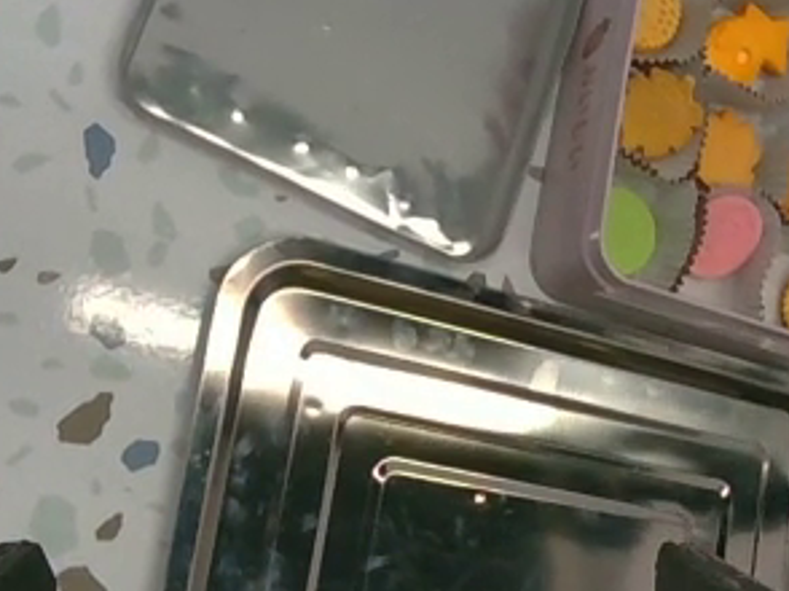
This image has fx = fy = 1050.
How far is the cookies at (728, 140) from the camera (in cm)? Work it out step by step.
Actual span ≈ 3.9 cm
Edge pixels: (728, 111), (728, 186)
Span in pixels = 186 - 111 = 75 px
Distance = focal length × actual span / span in pixels = 1050 × 3.9 / 75 = 54.6 cm
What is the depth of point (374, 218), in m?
0.468
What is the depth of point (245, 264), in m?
0.433
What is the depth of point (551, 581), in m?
0.497
